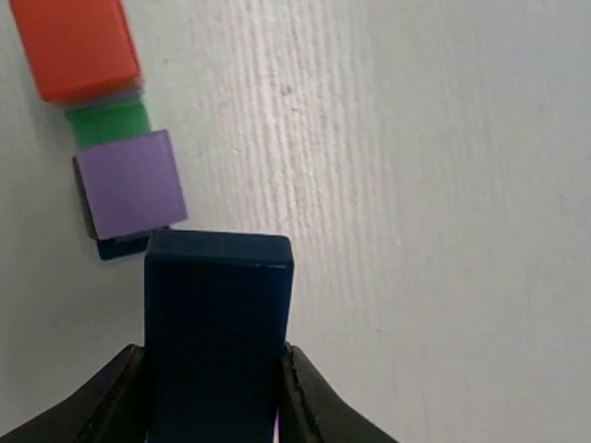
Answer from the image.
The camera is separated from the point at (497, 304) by 308 millimeters.
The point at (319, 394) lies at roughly 109 millimeters from the camera.
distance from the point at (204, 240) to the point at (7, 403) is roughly 193 millimeters
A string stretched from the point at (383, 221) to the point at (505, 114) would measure 72 millimeters.
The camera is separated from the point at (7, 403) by 272 millimeters.
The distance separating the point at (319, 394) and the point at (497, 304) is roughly 220 millimeters.
